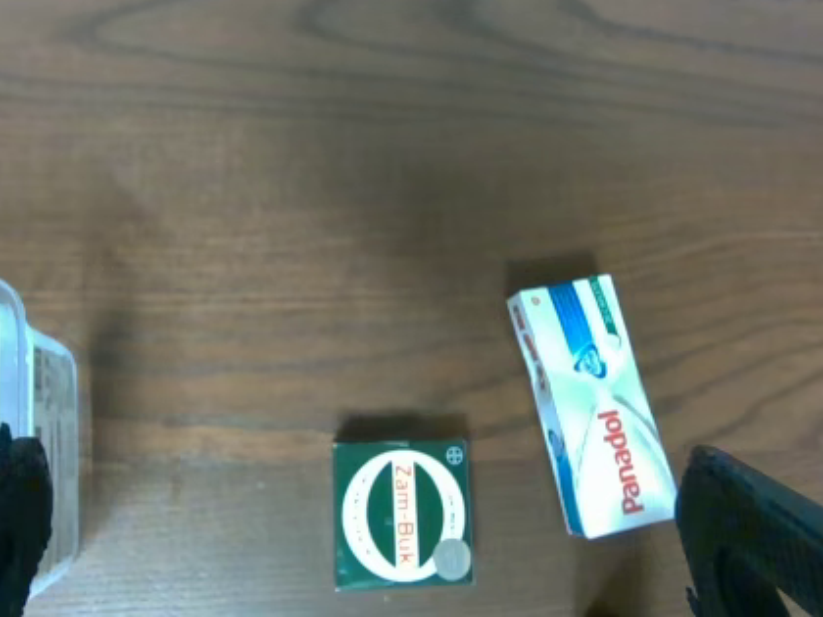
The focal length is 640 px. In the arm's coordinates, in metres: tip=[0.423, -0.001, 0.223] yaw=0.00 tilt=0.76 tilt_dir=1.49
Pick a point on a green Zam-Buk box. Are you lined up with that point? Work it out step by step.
Green Zam-Buk box: at (400, 478)
Where the gripper would land if lowered vertically: (328, 482)
Error right in the picture ≈ 0.033 m
Error up in the picture ≈ 0.002 m
Picture right, in the arm's axes = (cos(yaw), sin(yaw)) = (cos(0.00), sin(0.00)) = (1.000, 0.000)
Picture up, in the arm's axes = (-sin(yaw), cos(yaw)) = (0.000, 1.000)
Move = error right × picture right + error up × picture up = 0.033 × (1.000, 0.000) + 0.002 × (0.000, 1.000) = (0.033, 0.002) m
Target = tip + move = (0.423, -0.001) + (0.033, 0.002) = (0.456, 0.001) m
Length of the move = √(0.033² + 0.002²) = 0.033 m
Lined up (within 0.02 m)? 0.033 ≥ 0.02, so no
